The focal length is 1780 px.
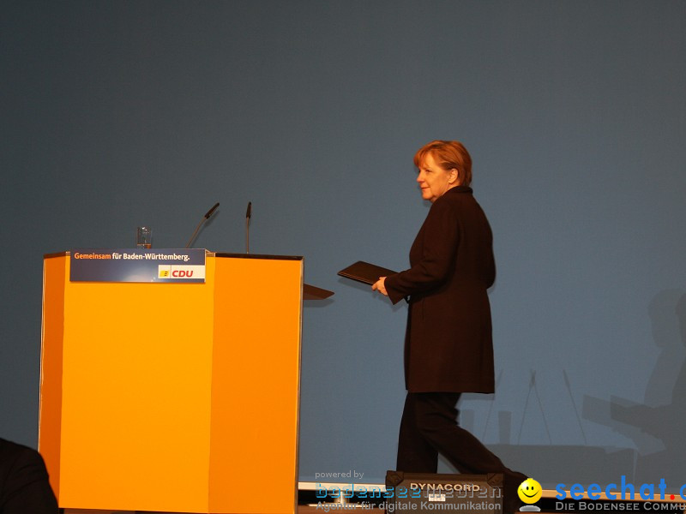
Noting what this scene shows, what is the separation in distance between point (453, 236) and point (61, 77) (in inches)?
161

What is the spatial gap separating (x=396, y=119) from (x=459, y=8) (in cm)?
70

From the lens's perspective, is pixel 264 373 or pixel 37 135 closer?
pixel 264 373

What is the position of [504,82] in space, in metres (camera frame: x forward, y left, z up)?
(9.67, -0.88, 0.95)

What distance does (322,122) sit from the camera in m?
9.91

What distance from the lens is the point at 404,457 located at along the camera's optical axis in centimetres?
713

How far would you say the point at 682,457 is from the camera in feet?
30.0

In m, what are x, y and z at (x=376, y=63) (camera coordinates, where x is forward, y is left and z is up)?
(9.86, -0.19, 1.07)

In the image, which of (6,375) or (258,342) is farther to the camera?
(6,375)

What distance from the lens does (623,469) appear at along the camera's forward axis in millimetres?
9205

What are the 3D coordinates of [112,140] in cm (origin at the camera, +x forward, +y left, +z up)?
(1018, 132, 67)

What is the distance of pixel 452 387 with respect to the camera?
6855 millimetres

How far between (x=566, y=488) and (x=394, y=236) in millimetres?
1656

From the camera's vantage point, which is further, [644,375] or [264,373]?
[644,375]

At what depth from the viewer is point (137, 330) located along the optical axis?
21.5 ft

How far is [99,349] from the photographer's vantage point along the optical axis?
659 centimetres

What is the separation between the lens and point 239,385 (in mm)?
6443

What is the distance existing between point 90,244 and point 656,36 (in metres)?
3.37

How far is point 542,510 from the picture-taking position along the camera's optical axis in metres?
9.15

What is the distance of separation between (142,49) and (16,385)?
2.06m

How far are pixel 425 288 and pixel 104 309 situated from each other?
4.15ft
